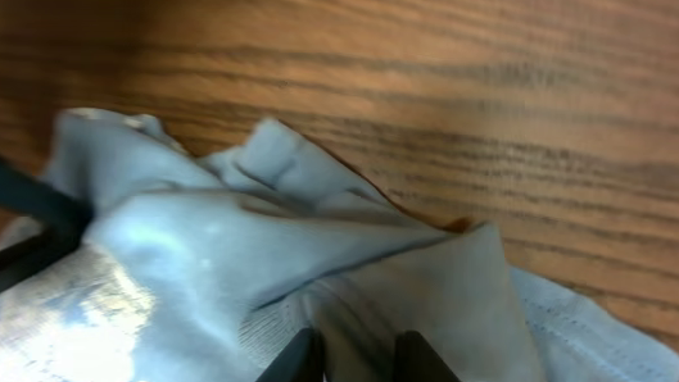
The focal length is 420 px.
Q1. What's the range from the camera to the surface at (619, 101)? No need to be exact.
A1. approximately 13 cm

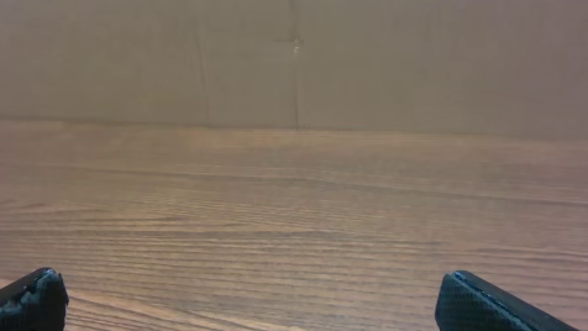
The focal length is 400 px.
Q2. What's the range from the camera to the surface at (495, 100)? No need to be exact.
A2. approximately 58 cm

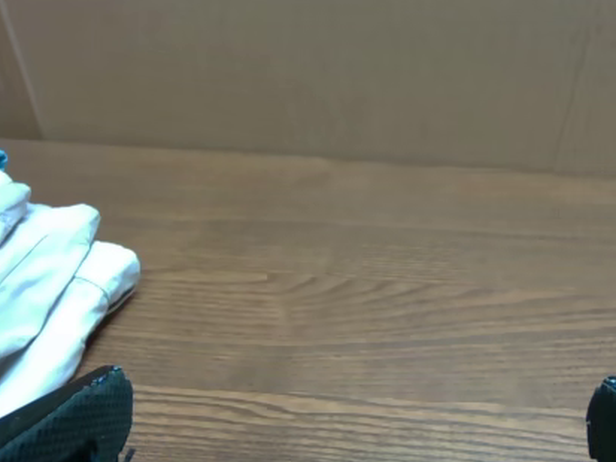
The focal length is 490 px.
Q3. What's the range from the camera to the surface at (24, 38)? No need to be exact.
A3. approximately 61 cm

